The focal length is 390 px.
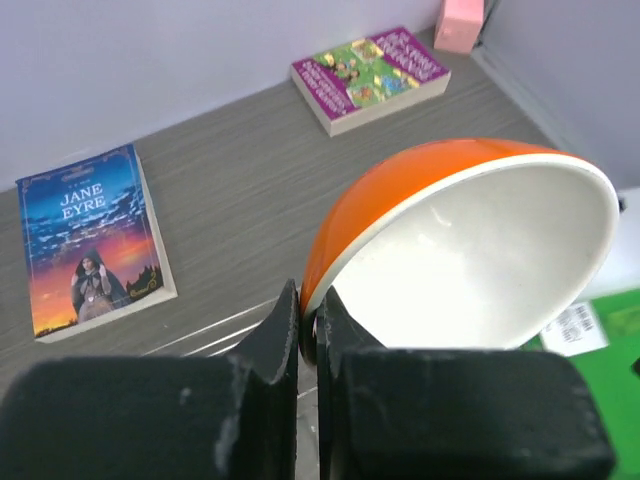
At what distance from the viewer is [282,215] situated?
49.9cm

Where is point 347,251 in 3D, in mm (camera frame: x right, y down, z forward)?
(7, 3, 107)

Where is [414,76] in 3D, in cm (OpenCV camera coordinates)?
(13.5, -23.9, 56.3)

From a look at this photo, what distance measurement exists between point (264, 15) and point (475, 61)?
344 millimetres

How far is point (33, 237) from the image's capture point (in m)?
0.450

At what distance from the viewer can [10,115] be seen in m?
0.435

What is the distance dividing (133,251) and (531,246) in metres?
0.406

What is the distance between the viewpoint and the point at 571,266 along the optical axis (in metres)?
0.154

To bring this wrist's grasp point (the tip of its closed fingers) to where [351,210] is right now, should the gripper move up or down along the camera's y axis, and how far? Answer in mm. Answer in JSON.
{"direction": "up", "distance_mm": 28}

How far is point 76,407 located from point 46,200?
541mm

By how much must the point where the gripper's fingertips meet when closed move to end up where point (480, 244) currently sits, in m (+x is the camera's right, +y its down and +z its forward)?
(0.075, -0.017, 0.027)

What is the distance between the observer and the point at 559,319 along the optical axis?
0.439 m

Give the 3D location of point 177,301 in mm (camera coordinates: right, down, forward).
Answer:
(-165, 68, 450)

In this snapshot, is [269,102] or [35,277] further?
[269,102]

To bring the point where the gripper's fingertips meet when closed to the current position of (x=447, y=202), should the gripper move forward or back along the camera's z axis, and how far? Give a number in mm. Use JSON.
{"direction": "forward", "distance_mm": 21}

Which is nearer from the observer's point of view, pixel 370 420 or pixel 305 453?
pixel 370 420

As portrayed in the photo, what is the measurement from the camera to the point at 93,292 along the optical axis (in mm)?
424

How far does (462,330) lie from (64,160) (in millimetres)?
541

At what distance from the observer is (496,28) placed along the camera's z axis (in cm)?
64.9

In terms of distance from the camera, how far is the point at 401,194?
104 mm

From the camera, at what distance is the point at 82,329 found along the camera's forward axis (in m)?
0.426

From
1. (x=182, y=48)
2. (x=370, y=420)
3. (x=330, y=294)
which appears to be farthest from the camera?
(x=182, y=48)

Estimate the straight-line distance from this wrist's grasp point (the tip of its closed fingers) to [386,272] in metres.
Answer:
0.045

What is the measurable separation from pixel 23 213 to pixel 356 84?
0.456 metres

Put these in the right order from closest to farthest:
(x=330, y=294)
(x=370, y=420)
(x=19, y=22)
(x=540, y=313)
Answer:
1. (x=370, y=420)
2. (x=330, y=294)
3. (x=540, y=313)
4. (x=19, y=22)

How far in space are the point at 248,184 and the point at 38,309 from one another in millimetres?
274

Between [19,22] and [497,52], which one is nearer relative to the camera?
[19,22]
